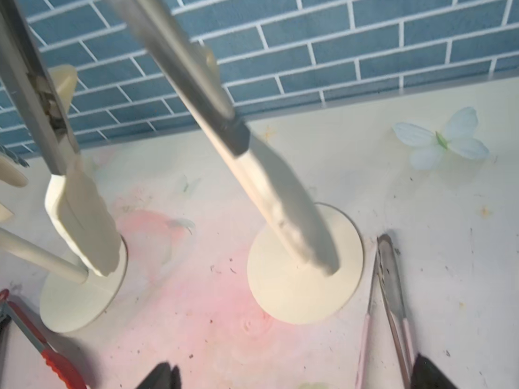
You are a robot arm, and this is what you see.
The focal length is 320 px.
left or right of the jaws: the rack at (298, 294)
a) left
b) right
b
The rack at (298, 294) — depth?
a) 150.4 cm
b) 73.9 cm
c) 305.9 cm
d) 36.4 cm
d
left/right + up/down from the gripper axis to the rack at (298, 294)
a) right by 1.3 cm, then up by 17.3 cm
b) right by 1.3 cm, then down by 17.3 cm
b
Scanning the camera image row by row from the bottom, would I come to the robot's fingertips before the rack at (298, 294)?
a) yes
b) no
a
